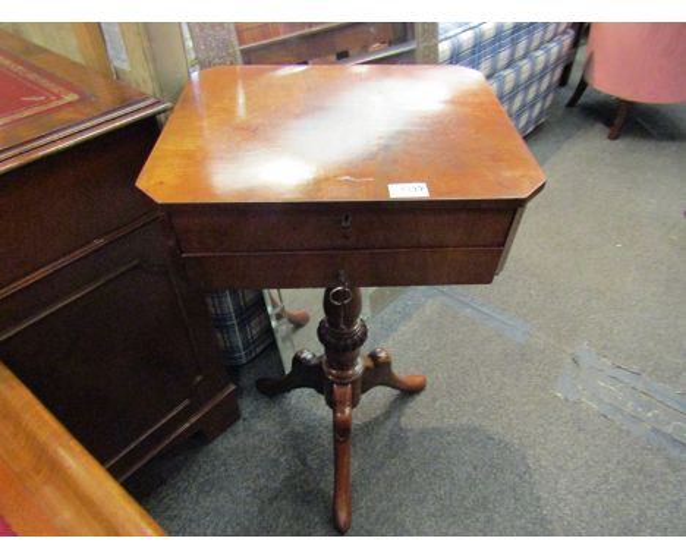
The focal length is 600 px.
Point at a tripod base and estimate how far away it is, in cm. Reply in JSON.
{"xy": [342, 384], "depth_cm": 105.4}
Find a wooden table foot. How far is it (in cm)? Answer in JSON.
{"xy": [295, 377], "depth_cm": 120.5}
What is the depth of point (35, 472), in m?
0.605
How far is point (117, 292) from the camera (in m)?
0.878
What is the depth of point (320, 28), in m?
1.034
